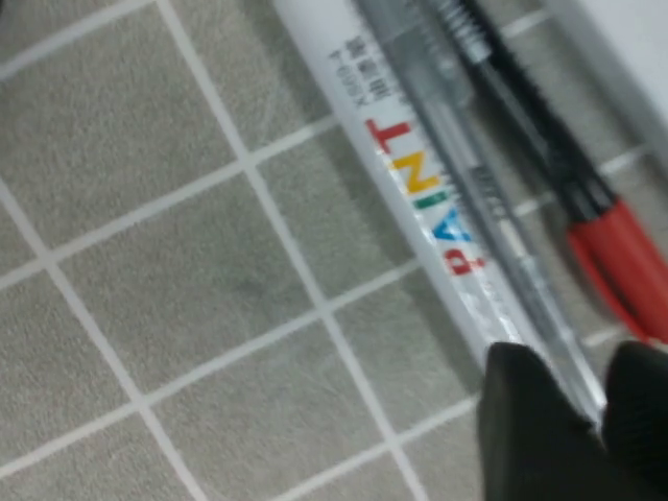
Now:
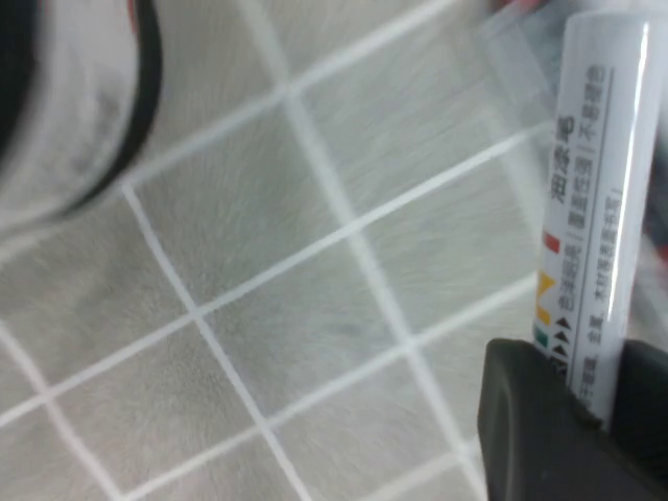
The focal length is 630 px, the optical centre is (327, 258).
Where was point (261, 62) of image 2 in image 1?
out of view
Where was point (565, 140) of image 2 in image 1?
moved
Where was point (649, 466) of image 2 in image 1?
on the gripper
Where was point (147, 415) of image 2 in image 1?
out of view
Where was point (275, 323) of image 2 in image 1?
[154, 276]
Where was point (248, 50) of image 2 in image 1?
out of view
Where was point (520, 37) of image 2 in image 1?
out of view
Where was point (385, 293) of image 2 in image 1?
[298, 243]
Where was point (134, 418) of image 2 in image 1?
out of view
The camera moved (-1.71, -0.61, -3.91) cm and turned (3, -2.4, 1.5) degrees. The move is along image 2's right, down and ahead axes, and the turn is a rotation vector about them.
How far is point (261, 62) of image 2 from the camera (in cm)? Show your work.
Same point in image 1: out of view, so can't triangulate
Estimated depth ≈ 15.8 cm
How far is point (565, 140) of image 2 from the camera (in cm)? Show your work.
Same point in image 1: it moved, so can't triangulate
Estimated depth ≈ 10.1 cm
